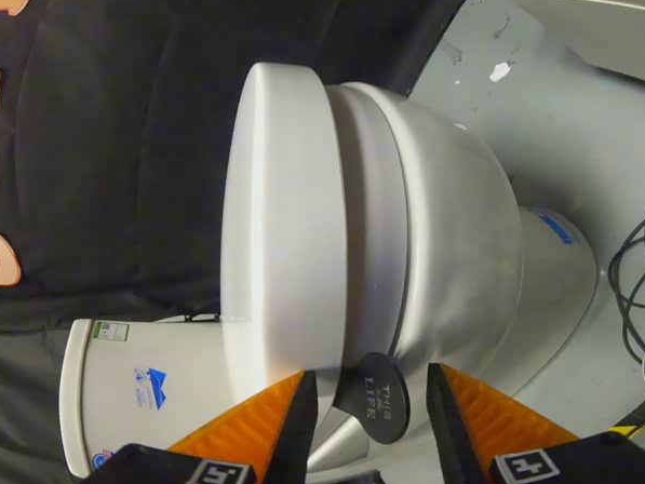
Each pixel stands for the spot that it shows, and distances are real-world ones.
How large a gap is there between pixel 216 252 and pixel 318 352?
1.217 metres

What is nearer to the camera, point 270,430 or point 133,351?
point 270,430

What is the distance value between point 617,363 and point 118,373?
0.723 m

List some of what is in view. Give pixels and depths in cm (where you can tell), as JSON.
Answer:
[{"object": "grey floor", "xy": [595, 146], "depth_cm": 42.6}, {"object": "tank", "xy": [142, 394], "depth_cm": 45.7}, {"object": "small dark round tag", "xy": [374, 397]}, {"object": "white toilet", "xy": [444, 232], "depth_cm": 15.5}]

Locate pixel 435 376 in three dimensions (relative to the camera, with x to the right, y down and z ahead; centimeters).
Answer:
(4.3, 6.1, 12.5)

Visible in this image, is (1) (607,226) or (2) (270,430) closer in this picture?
(2) (270,430)

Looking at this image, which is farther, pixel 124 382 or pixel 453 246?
pixel 124 382

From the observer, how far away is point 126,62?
69.1 centimetres

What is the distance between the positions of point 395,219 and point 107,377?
1.834 feet

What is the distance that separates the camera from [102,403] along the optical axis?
41.2 centimetres

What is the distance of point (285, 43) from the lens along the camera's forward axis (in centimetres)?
81.0

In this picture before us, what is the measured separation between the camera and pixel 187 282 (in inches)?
52.75

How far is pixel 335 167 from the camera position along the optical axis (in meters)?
0.152

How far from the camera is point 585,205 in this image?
44.9 centimetres

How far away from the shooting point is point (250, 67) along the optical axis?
0.830 meters

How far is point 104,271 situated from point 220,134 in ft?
2.464

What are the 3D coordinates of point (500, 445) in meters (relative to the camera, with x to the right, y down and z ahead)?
(0.046, 0.065, 0.072)

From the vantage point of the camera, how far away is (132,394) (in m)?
0.449
